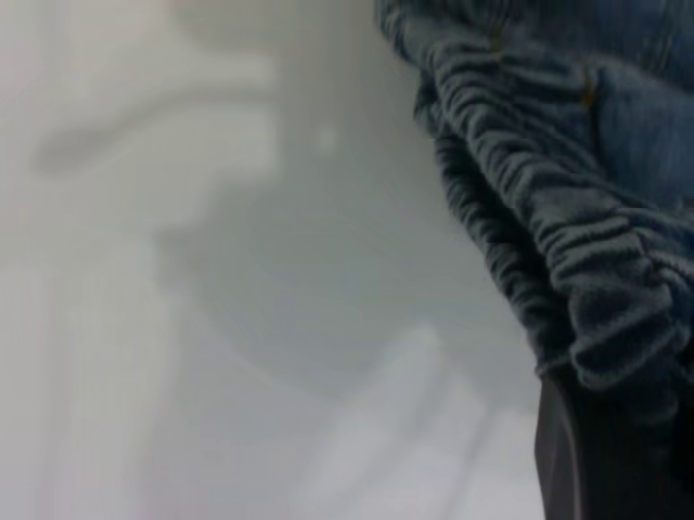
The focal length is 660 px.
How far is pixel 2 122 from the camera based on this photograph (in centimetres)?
28.3

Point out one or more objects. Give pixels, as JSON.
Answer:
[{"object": "waistband", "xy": [565, 238]}]
